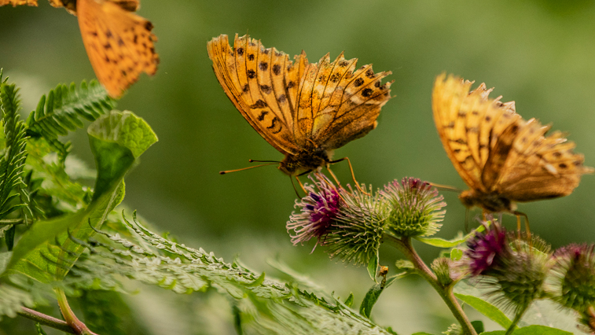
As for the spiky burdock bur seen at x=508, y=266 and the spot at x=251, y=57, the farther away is the spot at x=251, y=57.
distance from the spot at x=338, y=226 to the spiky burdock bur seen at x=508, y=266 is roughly 2.3 in
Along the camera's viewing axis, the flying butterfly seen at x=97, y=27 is 8.1 in out.
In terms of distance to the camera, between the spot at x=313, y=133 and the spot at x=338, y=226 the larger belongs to the spot at x=313, y=133.
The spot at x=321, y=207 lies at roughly 9.3 in from the camera.
